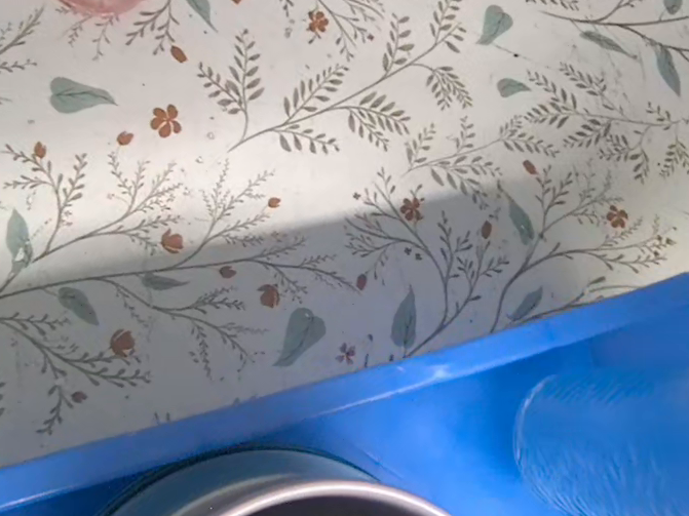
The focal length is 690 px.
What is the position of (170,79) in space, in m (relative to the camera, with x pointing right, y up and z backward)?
(-0.093, 0.088, -0.357)

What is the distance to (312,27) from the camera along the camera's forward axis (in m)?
0.396

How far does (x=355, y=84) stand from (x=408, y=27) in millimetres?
52

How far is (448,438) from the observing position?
0.369m

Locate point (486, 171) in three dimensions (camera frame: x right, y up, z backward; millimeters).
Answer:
(80, 47, -419)

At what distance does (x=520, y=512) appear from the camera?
37.4 cm

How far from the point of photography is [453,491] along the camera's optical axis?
1.193 feet

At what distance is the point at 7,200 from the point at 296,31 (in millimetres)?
180

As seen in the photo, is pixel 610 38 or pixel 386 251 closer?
pixel 386 251

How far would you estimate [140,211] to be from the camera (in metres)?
0.337

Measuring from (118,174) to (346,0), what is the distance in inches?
6.62

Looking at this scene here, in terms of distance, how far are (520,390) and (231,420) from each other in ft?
0.660

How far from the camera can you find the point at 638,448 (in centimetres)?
28.9

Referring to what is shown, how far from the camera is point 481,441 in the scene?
375 mm

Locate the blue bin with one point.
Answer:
[448, 379]

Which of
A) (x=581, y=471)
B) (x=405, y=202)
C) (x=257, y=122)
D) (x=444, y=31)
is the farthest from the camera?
(x=444, y=31)

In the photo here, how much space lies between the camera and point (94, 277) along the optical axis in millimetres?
322

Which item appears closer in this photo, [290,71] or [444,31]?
[290,71]
